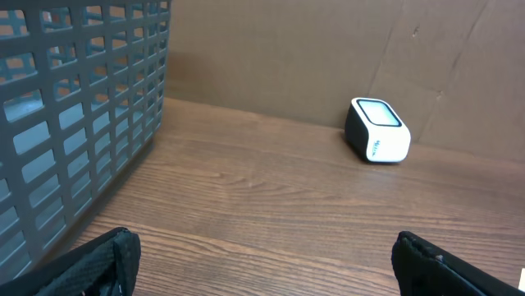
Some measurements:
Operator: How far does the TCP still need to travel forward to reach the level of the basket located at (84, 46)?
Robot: 14.4 centimetres
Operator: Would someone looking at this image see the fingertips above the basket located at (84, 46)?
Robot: no
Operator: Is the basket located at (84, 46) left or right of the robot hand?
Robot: left
